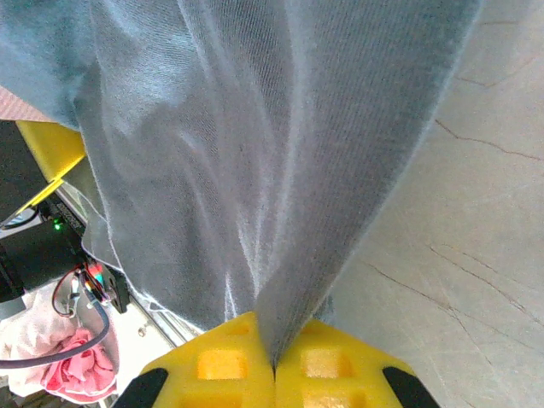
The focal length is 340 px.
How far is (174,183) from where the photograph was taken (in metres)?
0.152

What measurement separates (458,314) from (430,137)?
51 mm

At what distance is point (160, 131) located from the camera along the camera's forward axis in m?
0.143

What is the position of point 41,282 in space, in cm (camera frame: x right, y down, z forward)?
(-23.0, 7.8, 32.9)

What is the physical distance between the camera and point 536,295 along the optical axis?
0.258 ft

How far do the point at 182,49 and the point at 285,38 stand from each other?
0.045 metres

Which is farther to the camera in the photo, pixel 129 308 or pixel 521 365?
pixel 129 308

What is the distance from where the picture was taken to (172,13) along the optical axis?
111 millimetres

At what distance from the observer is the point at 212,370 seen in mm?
73

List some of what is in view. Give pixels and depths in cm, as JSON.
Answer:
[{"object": "t-shirt", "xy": [256, 127], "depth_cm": 10.7}]

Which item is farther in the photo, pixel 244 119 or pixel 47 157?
pixel 47 157

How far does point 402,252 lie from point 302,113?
5.0cm

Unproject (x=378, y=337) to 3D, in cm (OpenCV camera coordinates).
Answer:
(3.8, 4.7, 11.8)

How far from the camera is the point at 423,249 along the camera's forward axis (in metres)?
0.093

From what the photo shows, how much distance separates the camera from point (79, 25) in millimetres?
140

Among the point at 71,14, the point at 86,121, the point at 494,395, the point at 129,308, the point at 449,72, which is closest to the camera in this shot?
the point at 449,72

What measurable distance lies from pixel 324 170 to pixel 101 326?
0.536 m

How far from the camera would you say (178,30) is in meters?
0.113
